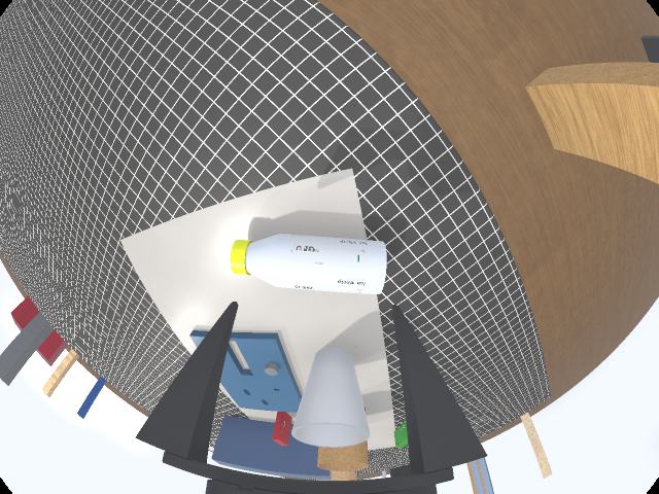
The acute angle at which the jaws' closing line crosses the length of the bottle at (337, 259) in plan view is 3 degrees.
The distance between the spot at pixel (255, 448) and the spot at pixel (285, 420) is 3.8 inches.
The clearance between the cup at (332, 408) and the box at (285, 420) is 6.0 inches.
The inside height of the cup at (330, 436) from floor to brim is 4.1 inches.
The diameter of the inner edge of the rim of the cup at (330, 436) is 2.8 inches.
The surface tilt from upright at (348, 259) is 48 degrees.
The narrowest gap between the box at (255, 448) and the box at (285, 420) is 1.2 inches.
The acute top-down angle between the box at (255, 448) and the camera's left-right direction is 3 degrees.
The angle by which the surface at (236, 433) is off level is 90 degrees.
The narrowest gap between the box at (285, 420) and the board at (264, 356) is 0.5 inches.
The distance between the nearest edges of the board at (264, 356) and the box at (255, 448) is 3.0 inches.
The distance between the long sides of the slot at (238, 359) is 0.8 inches.
